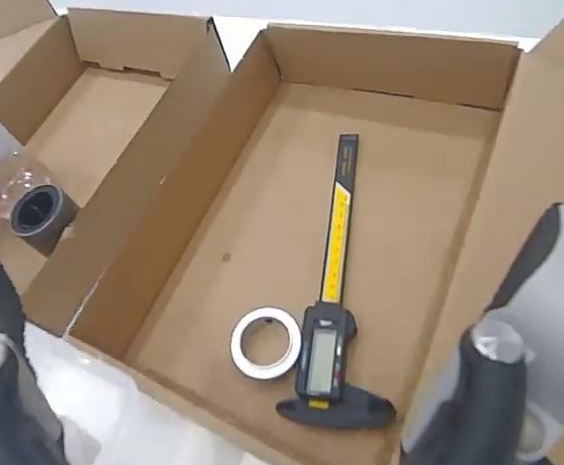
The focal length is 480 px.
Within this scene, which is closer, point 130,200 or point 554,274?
point 554,274

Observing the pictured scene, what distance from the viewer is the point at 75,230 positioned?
362 millimetres

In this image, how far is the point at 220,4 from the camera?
204.4cm

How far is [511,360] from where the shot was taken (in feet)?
0.267

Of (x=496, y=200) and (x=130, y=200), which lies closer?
(x=496, y=200)

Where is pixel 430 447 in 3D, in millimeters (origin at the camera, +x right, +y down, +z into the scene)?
(22, 32, 73)

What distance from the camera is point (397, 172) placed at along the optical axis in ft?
1.285

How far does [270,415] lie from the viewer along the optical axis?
31.9cm

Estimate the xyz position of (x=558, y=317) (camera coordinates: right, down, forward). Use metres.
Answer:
(0.047, 0.014, 0.084)

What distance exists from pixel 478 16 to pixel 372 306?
5.472 feet

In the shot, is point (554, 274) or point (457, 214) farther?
point (457, 214)

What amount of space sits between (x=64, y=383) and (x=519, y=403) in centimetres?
36.3

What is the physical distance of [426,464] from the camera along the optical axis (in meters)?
0.071

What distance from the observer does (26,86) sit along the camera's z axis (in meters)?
0.509

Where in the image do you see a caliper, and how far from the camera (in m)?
(335, 262), 0.356 m

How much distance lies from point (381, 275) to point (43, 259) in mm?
305

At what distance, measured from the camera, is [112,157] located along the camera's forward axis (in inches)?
18.65

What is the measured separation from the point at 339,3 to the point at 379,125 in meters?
1.670

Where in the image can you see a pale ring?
(265, 344)
